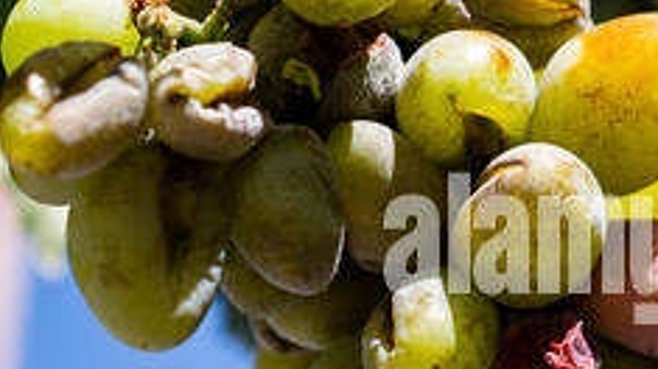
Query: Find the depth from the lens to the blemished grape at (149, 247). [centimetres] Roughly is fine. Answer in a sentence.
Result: The z-distance from the camera to the blemished grape at (149, 247) is 26 cm.
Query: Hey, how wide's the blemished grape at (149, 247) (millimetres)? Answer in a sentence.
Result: The breadth of the blemished grape at (149, 247) is about 19 mm.
